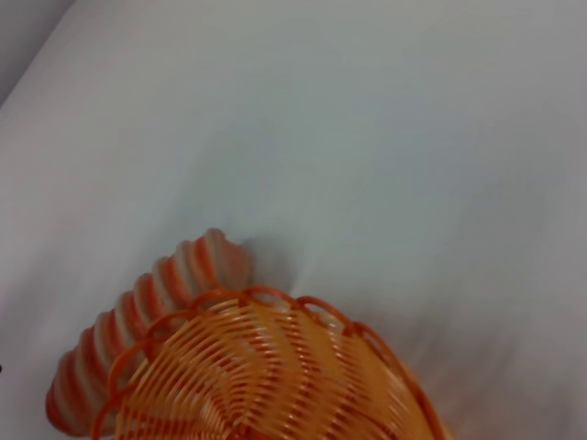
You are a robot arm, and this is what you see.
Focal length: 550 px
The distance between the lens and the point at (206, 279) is 30.0 centimetres.
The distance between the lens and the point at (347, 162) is 32.9 centimetres.
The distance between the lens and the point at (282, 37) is 43.2 centimetres.
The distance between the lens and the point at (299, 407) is 25.0 centimetres.
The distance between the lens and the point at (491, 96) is 29.3 centimetres.
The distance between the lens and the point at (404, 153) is 30.7 centimetres.
